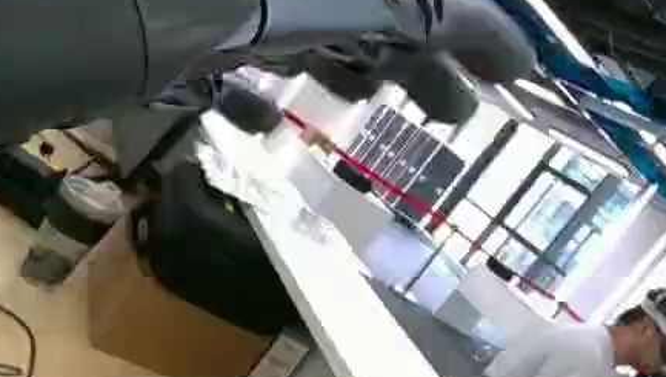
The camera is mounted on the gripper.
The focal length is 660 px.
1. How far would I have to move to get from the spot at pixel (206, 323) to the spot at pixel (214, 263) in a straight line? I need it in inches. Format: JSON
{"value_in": 3.7}
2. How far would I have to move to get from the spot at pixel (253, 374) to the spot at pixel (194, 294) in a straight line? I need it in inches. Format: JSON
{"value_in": 6.7}
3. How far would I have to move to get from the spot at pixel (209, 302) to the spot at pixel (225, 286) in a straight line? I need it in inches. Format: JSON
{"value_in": 1.2}
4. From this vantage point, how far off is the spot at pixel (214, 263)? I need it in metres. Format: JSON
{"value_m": 0.864}
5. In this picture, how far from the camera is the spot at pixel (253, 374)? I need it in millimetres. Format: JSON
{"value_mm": 958}
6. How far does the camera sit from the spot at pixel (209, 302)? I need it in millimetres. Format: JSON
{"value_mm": 887}
